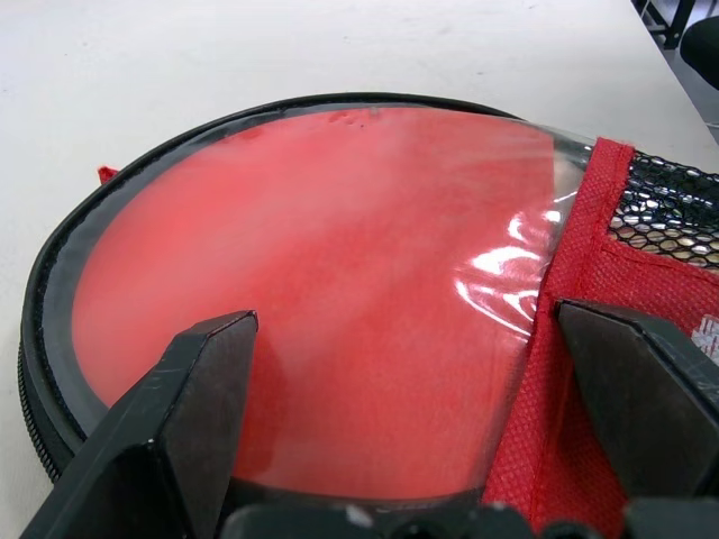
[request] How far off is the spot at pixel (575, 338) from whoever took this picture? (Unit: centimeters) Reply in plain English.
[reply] The spot at pixel (575, 338) sits 9.5 centimeters from the camera.
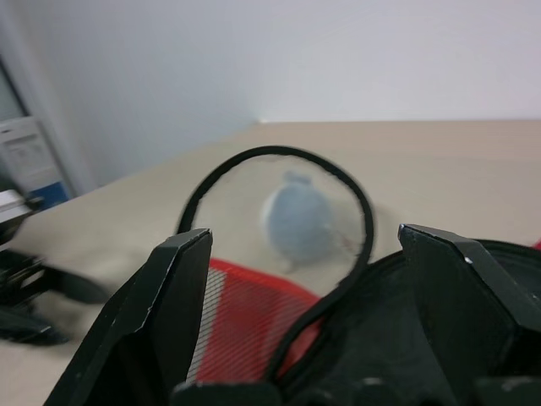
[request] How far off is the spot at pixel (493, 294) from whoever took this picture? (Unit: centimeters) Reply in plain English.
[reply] The spot at pixel (493, 294) sits 6.2 centimeters from the camera.
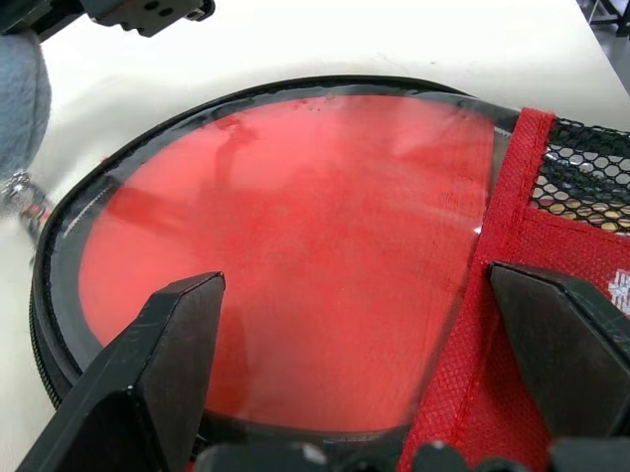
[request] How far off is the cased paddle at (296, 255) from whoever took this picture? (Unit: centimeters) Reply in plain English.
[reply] The cased paddle at (296, 255) sits 12.5 centimeters from the camera.
